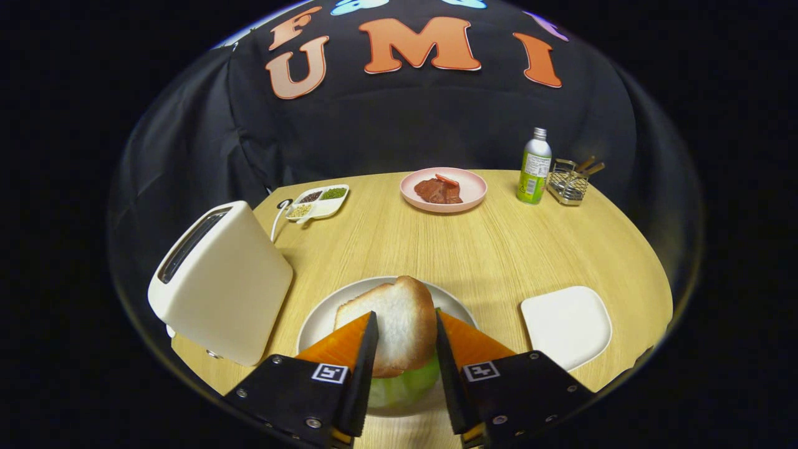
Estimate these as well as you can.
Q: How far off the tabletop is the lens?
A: 24.0 centimeters
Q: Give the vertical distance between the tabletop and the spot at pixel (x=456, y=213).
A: 0.0 centimeters
